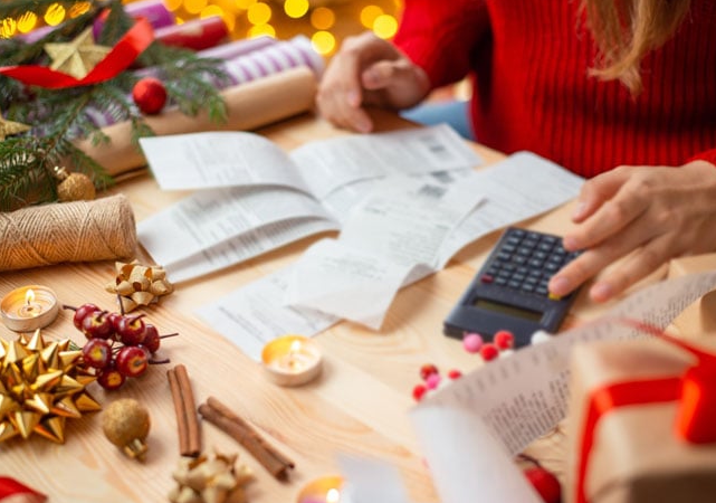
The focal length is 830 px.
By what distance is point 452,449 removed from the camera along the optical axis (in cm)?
51

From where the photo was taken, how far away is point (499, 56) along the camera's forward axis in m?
1.33

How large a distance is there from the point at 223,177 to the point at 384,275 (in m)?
0.27

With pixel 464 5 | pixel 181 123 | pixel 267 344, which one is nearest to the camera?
pixel 267 344

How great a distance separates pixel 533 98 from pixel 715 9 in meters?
0.29

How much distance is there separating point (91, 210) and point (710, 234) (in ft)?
2.17

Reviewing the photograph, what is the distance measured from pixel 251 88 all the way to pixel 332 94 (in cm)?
12

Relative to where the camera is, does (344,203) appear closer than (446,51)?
Yes

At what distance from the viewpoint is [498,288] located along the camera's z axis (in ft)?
2.74

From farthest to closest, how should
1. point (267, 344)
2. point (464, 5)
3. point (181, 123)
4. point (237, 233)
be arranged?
point (464, 5) > point (181, 123) > point (237, 233) > point (267, 344)

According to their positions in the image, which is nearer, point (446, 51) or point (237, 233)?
point (237, 233)

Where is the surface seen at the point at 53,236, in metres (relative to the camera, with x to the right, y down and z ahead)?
(-0.33, -0.02, 0.89)

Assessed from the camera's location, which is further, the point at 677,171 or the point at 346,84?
the point at 346,84

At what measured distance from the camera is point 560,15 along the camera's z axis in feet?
3.88

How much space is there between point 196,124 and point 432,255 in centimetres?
42

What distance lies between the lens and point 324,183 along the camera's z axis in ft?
3.50

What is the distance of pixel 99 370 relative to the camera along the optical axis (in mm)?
728

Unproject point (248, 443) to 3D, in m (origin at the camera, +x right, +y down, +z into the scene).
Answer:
(-0.09, 0.15, 0.67)

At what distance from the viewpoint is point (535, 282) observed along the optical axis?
84 cm

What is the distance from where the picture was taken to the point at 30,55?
1.18 m

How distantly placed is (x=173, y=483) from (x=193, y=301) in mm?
265

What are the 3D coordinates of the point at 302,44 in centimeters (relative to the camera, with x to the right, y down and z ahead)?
(-9, -33, 135)

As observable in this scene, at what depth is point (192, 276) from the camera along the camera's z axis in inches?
35.5
